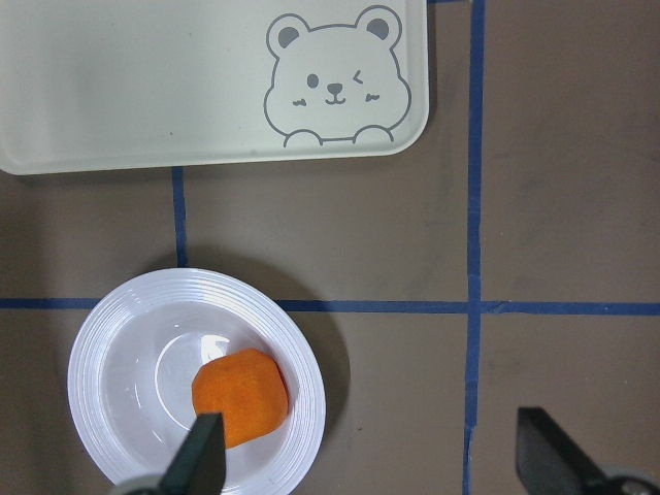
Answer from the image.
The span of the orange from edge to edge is 68 millimeters.
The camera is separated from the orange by 364 millimeters.
